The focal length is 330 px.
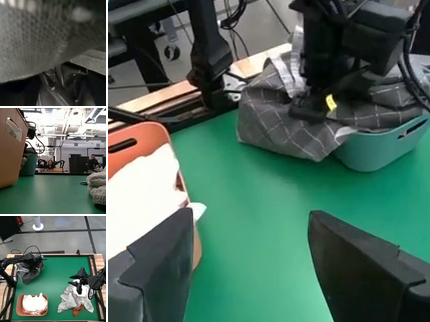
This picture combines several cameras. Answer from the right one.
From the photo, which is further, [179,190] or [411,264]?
[179,190]

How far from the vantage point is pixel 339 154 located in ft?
2.018

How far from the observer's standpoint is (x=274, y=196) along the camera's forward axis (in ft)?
1.962

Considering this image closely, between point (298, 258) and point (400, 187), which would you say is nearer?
point (298, 258)

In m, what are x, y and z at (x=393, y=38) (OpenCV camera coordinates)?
(0.143, -0.143, 0.404)

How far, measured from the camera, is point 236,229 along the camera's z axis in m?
0.557

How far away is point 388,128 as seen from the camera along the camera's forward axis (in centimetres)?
53.6

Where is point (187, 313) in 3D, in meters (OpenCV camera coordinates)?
(-0.122, 0.230, 0.471)

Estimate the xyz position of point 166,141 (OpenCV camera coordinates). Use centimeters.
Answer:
(-19.1, -3.8, 58.7)

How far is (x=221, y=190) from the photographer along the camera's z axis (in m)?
0.616

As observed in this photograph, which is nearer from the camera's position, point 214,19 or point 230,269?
point 230,269

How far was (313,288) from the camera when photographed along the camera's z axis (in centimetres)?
48.5

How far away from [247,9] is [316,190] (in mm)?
2722

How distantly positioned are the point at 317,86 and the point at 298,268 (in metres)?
0.284

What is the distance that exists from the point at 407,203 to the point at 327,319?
234mm

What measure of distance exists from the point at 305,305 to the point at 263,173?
0.253 metres

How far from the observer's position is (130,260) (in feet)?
0.212

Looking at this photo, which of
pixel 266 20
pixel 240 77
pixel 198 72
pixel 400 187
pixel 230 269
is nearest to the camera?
pixel 230 269

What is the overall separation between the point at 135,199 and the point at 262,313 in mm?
262

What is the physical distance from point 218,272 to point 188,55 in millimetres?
2294

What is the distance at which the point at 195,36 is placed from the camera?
24.01 inches

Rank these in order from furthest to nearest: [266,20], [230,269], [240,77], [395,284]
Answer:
[266,20] > [240,77] > [230,269] > [395,284]

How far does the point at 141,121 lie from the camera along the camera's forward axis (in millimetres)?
669
